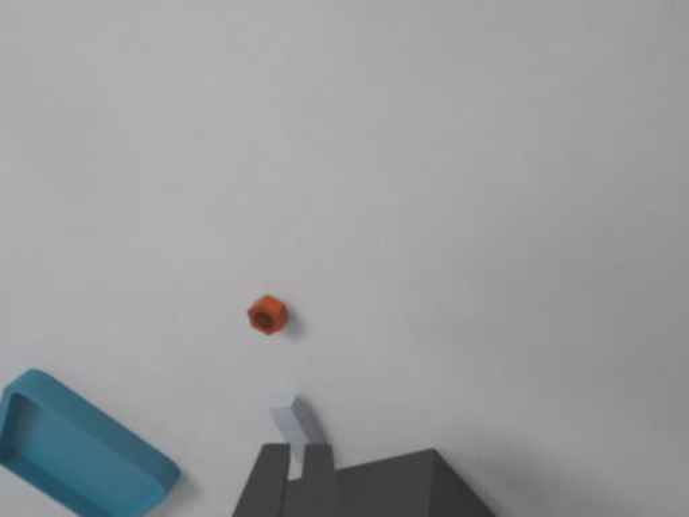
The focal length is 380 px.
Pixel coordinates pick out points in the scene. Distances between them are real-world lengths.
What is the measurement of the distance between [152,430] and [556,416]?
0.214m

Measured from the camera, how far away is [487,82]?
88 millimetres

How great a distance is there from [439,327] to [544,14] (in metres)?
0.089

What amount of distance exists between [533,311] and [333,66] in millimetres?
90

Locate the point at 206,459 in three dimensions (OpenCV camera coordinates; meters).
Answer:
(-0.082, 0.119, 0.223)

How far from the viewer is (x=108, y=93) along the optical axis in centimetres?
11.8

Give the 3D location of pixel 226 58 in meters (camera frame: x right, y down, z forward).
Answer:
(-0.032, -0.054, 0.102)

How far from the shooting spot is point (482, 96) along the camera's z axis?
9.0cm

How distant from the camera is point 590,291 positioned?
0.348ft

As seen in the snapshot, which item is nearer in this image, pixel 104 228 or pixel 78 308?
pixel 104 228

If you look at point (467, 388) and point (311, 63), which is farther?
point (467, 388)

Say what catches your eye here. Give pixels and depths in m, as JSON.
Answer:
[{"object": "nut", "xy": [264, 319], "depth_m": 0.145}, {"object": "plug", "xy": [294, 423], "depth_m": 0.164}, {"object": "tray", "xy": [77, 458], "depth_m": 0.271}]

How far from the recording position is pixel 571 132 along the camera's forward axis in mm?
88

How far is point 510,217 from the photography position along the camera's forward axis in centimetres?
10.2

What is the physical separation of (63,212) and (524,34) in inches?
6.64

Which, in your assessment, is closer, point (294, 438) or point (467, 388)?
point (467, 388)

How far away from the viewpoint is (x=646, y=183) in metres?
0.089

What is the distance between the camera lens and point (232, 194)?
0.406ft
